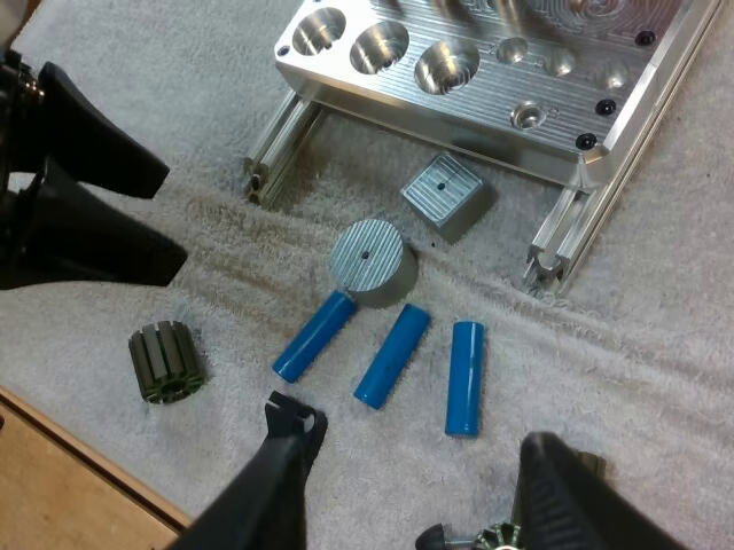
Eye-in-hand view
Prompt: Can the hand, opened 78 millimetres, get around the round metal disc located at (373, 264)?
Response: Yes

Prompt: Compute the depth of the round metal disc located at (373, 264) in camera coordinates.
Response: 424 millimetres.

